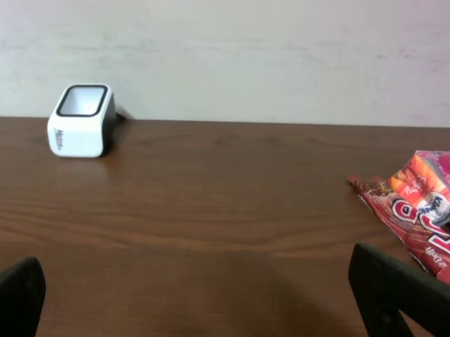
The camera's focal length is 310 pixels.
**Question:** Tell me whether the red packet near (x=438, y=251) is left or right of the end effector. Answer in a sentence.
**Answer:** For alignment with the red packet near (x=438, y=251), the direction of travel is right.

**Question:** how far do the fingers have to go forward to get to the red packet near (x=438, y=251)
Answer in a sentence.
**Answer:** In the gripper's forward direction, the gap from the tips to the red packet near (x=438, y=251) measures 15.8cm.

